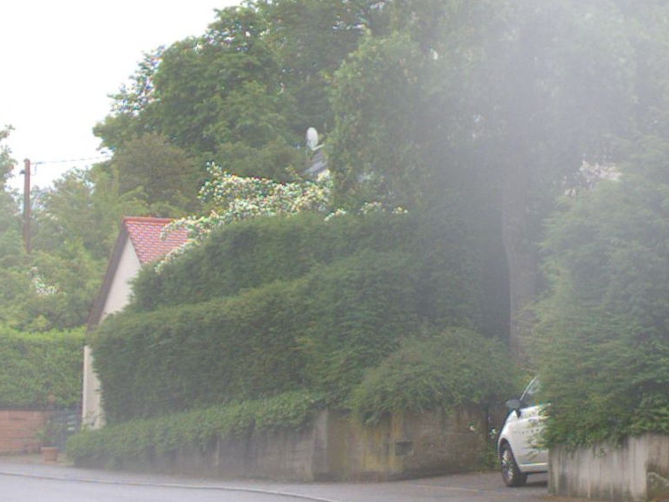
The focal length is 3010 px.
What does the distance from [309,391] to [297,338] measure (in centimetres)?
312

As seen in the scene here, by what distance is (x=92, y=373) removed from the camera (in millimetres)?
79593

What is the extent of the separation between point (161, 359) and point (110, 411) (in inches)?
497

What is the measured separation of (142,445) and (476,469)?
18.0 m

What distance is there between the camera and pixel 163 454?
2395 inches

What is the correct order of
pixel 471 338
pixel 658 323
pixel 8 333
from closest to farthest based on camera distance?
pixel 658 323 < pixel 471 338 < pixel 8 333

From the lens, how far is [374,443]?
48142 millimetres

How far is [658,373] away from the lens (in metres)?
30.0

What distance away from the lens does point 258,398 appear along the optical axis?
54.9 metres

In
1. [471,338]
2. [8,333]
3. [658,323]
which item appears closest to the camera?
[658,323]

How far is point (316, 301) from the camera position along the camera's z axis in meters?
51.2

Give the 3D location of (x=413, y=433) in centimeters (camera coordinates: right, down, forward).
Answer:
(121, 278, 4607)

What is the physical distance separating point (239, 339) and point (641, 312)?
25.5 metres

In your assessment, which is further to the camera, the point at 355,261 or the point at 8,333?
the point at 8,333

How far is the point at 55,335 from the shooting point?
79765 millimetres

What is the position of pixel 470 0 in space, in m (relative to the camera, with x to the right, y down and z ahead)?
(2.08, -3.81, 46.23)

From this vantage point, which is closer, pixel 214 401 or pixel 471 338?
pixel 471 338

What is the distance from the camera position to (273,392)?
53.6 meters

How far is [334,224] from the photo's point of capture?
53.9 m

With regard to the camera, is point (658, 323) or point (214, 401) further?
point (214, 401)

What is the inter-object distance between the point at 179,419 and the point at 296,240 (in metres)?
4.60

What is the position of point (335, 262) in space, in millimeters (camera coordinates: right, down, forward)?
(15, 209, 54270)

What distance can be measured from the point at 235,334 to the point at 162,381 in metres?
6.77
